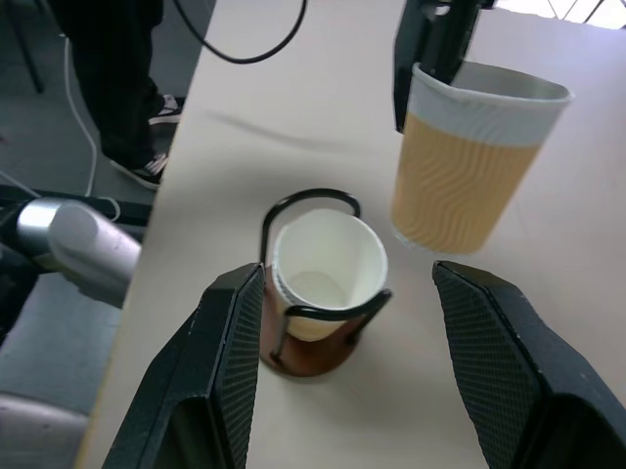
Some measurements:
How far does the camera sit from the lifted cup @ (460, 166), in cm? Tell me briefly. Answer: The depth is 18.2 centimeters.
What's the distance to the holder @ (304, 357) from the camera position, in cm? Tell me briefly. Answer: Roughly 29.8 centimeters.
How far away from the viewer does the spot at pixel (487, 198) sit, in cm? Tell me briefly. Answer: It's 19.2 centimeters away.
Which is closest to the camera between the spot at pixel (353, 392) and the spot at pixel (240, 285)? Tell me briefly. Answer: The closer one is the spot at pixel (240, 285).
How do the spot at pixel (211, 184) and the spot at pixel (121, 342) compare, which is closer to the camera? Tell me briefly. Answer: Pretty sure it's the spot at pixel (121, 342).
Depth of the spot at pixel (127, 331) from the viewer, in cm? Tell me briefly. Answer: Roughly 29.7 centimeters from the viewpoint.
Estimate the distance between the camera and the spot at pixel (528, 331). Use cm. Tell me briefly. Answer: It's 6.6 centimeters away.
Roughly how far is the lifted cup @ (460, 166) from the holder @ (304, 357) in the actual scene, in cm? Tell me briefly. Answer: About 18.8 centimeters, straight-line.
